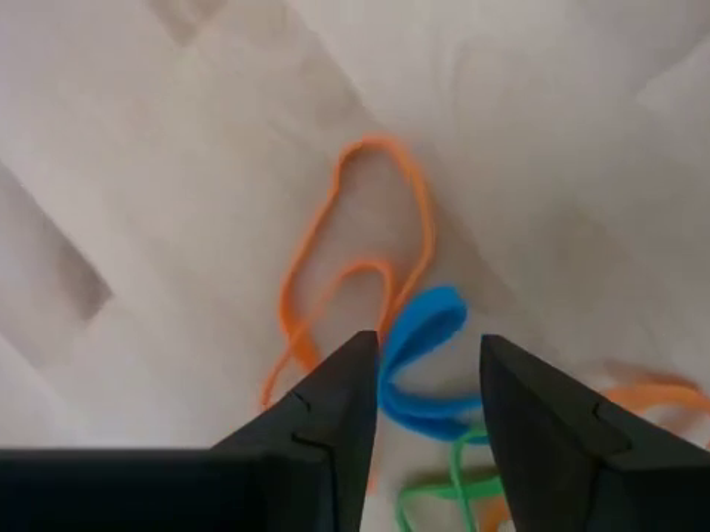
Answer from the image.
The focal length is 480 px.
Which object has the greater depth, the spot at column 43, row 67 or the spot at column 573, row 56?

the spot at column 43, row 67

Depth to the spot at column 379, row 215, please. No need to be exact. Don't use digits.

one hundred nineteen millimetres

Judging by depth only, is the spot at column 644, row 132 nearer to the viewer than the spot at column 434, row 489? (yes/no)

yes

